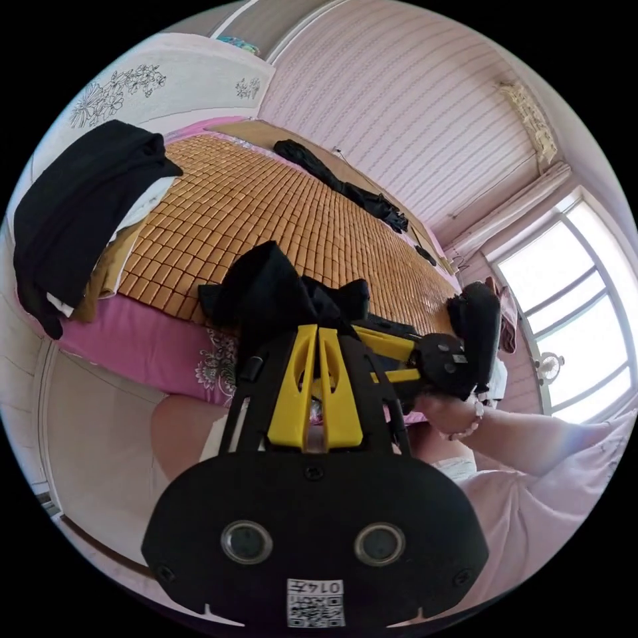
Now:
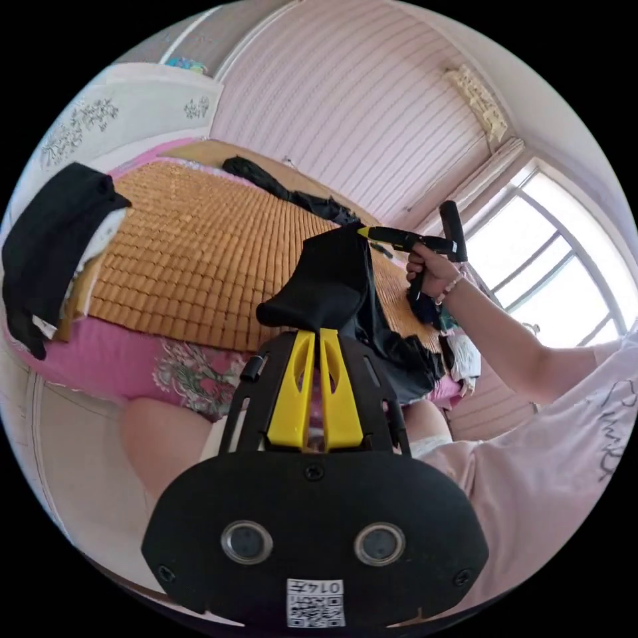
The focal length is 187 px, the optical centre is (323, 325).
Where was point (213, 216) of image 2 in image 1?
[268, 199]
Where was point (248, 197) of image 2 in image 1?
[302, 183]
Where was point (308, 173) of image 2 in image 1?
[356, 166]
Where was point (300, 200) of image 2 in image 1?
[352, 193]
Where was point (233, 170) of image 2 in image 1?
[285, 154]
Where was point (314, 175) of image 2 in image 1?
[362, 169]
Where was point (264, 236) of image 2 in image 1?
[320, 227]
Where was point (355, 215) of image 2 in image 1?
[403, 216]
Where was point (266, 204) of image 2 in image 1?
[320, 193]
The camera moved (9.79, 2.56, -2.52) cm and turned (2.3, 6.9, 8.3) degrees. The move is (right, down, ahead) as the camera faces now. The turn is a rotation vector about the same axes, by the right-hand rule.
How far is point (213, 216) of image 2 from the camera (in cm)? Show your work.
Match in image 1: (268, 199)
Lens distortion: too large to triangulate
Depth by eye ≈ 60.0 cm
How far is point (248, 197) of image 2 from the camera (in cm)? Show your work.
Match in image 1: (302, 183)
Lens distortion: too large to triangulate
Depth by eye ≈ 82.6 cm
